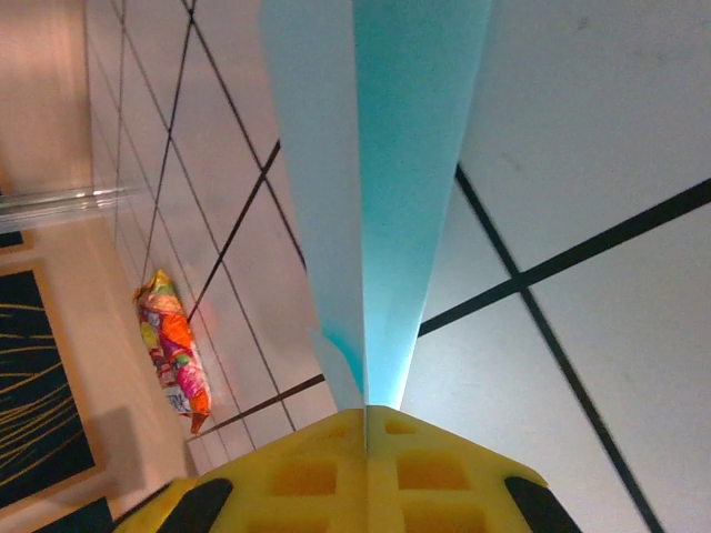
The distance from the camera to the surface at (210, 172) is 0.270 m.
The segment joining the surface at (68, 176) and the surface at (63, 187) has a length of 0.029 m.
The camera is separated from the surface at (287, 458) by 0.070 m.
